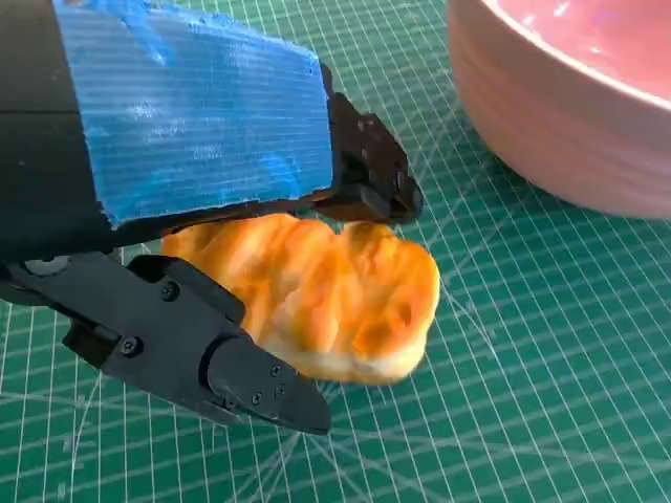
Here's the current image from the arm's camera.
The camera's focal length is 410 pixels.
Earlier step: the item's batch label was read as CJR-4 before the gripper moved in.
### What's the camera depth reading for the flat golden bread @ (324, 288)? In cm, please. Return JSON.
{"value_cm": 13.4}

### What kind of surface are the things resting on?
They are on a green mat marked with a grid of white lines.

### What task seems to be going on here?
The gripper seems to be picking up or placing a bread-like item.

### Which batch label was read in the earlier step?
The batch label was CJR-4.

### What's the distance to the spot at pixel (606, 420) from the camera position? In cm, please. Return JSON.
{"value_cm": 16.3}

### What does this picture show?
A black gripper with blue tape on it is positioned over a golden-brown, bread-like item on a green gridded mat, with a pink bowl nearby.

